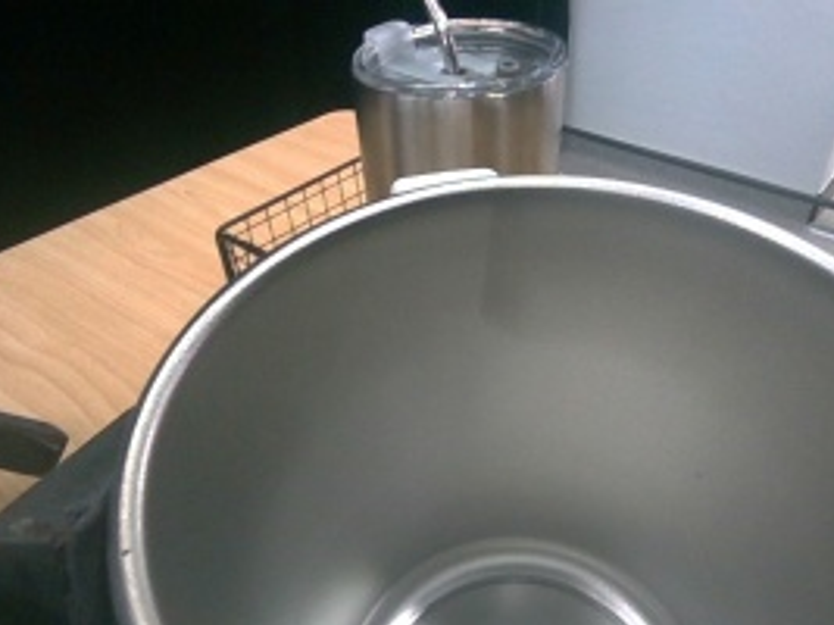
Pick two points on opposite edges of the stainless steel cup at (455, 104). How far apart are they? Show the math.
Real size: about 8.2 cm
Endpoints: (357, 113), (563, 95)
Size in pixels = sqrt((563 - 357)^2 + (113 - 95)^2) = 207 px
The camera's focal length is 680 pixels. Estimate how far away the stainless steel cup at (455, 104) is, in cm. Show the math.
Distance = focal length * real size / size in pixels = 680 * 8.2 / 207 = 26.9 cm
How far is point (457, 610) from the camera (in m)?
0.112
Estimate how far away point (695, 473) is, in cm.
10.0
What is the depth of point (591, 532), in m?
0.115
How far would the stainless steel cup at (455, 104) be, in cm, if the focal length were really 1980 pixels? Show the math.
Distance = focal length * real size / size in pixels = 1980 * 8.2 / 207 = 78.4 cm
